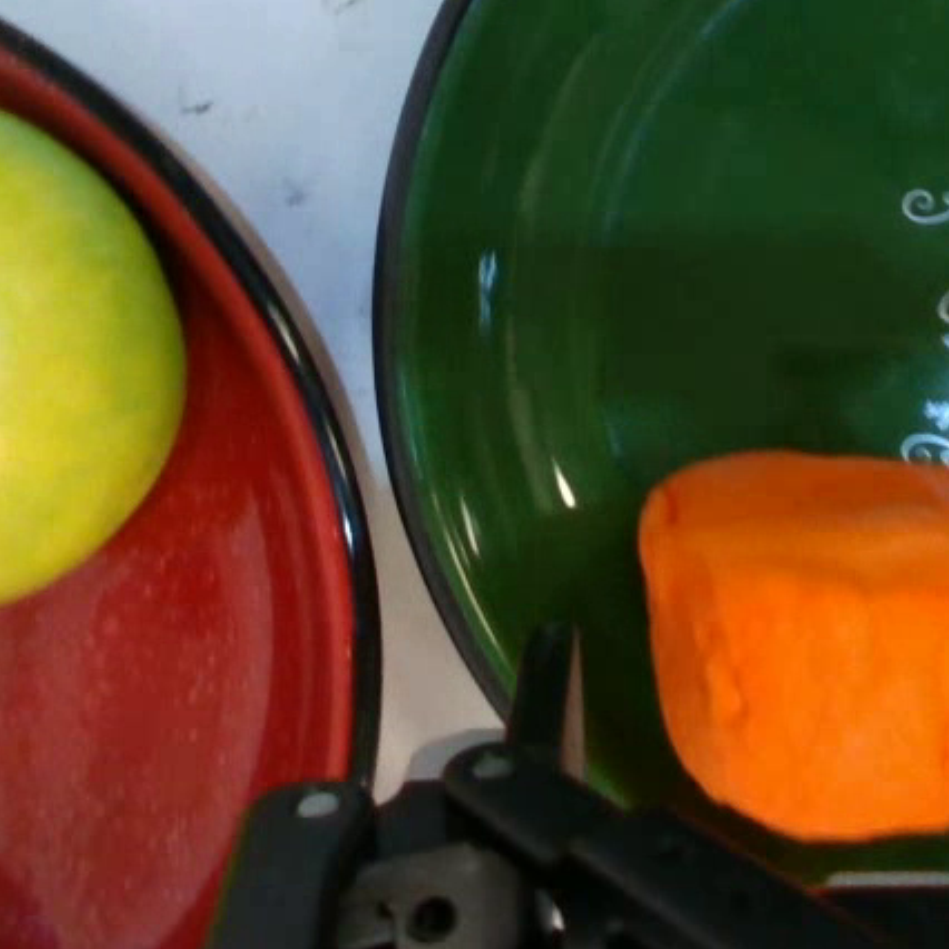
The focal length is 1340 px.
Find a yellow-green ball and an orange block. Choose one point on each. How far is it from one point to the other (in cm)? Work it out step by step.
Yellow-green ball: at (23, 359), depth ≈ 19.7 cm
Orange block: at (836, 649), depth ≈ 19.1 cm
Gap across the image ≈ 12.4 cm
Depth gap = 19.7 − 19.1 = 0.6 cm
Total distance = √(gap across the image² + depth gap²) = √(12.4² + 0.6²) = 12.4 cm
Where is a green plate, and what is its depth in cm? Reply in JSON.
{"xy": [758, 226], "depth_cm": 24.6}
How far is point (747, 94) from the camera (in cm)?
24.4
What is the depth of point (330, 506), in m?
0.222
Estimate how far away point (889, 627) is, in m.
0.190
